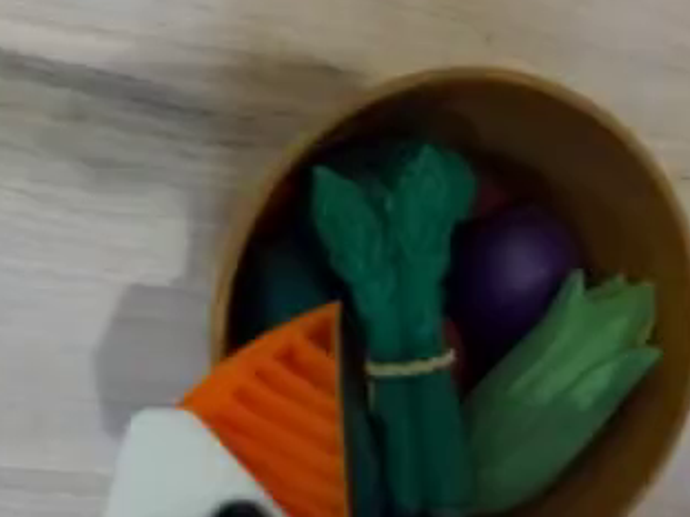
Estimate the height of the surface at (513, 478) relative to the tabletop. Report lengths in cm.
8.1 centimetres.
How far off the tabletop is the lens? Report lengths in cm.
29.8 centimetres.
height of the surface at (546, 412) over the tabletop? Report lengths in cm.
8.6 centimetres.
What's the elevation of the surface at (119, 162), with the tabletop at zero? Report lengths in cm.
0.0 centimetres.
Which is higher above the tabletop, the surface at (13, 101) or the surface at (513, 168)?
The surface at (513, 168).
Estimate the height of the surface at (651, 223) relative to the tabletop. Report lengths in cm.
9.5 centimetres.
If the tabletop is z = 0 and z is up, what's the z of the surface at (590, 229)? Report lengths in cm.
7.5 centimetres.
